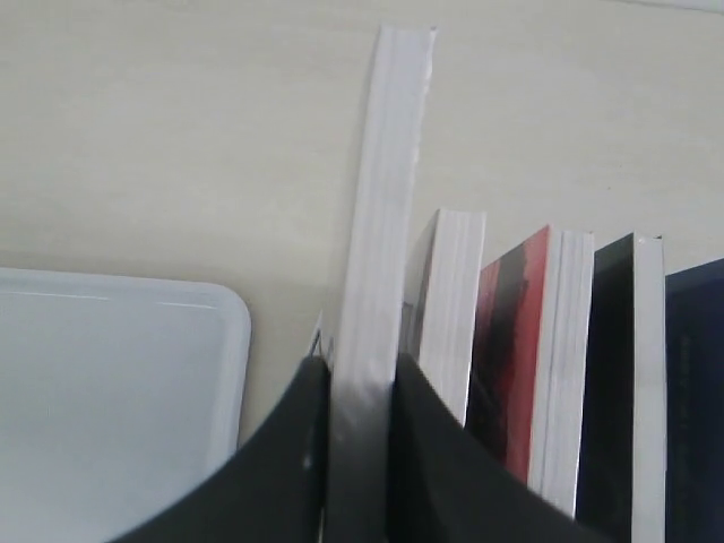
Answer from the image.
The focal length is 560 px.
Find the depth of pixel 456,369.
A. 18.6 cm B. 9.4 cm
A. 18.6 cm
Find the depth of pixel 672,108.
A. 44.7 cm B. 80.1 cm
A. 44.7 cm
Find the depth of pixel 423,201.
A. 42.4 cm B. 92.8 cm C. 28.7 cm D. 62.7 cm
A. 42.4 cm
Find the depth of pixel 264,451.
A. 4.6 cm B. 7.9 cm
B. 7.9 cm
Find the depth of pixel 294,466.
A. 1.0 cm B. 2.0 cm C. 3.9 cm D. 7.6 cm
D. 7.6 cm
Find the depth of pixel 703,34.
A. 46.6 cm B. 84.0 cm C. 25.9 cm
A. 46.6 cm
